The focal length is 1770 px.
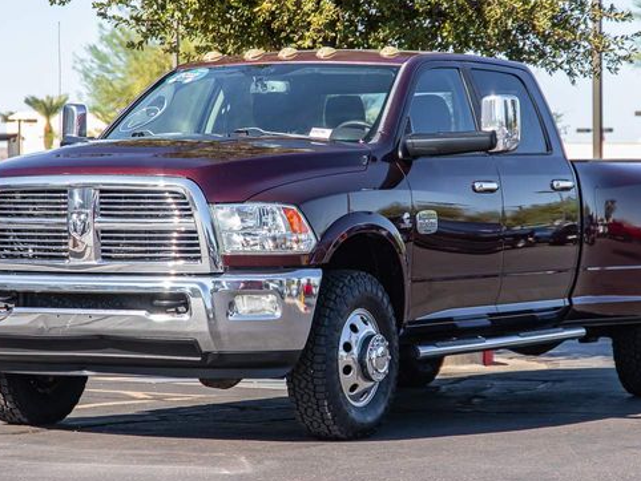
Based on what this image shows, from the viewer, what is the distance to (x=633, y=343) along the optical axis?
1205cm

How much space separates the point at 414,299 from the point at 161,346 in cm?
166

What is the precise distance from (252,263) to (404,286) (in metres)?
1.24

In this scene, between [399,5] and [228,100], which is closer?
[228,100]

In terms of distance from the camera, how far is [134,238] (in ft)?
28.7

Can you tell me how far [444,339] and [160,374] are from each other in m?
2.00

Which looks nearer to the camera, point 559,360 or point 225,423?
point 225,423

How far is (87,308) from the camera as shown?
8.78 metres

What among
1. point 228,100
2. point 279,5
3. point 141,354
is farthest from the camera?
point 279,5

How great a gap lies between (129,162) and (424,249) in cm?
179

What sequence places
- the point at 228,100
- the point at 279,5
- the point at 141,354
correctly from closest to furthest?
1. the point at 141,354
2. the point at 228,100
3. the point at 279,5

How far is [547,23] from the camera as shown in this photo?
16.0 metres

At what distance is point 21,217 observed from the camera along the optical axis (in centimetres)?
916

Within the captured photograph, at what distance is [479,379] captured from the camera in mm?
13823

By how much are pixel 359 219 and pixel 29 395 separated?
7.41 ft

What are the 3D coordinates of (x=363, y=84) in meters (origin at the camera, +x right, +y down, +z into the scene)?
(0.25, -0.90, 10.18)

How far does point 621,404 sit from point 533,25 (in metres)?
5.51

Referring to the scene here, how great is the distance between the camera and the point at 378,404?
9.29 m

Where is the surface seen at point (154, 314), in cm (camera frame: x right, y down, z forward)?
(-80, 36, 860)

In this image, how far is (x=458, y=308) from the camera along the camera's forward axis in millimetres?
10072

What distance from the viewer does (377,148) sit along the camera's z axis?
9570mm

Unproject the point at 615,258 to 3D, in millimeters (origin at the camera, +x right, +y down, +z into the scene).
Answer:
(1894, 116, 11334)

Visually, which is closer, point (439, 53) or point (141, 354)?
point (141, 354)
